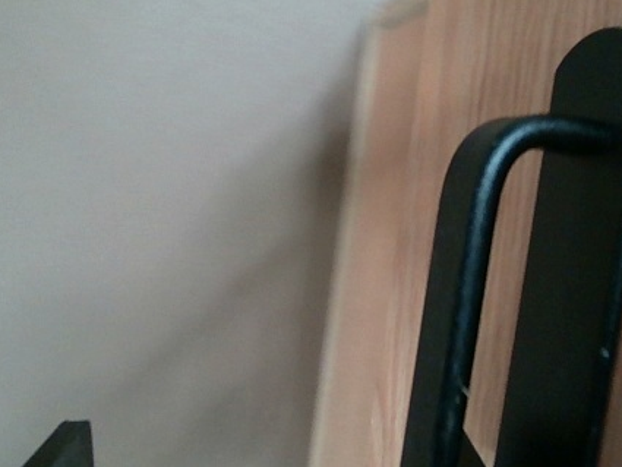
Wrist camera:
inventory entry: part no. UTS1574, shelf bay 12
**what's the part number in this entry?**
the part number is UTS1574.

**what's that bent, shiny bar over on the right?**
it's a black handle.

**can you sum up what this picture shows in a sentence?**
it's a close-up of a black handle on a light wooden panel, with a plain pale surface beside it.

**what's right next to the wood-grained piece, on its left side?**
a plain, pale grayish surface

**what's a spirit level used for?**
it's used to check whether a surface is perfectly horizontal or vertical.

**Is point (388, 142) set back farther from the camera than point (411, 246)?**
Yes

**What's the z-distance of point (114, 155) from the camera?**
Roughly 0.315 meters

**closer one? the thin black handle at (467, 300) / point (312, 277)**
The thin black handle at (467, 300)

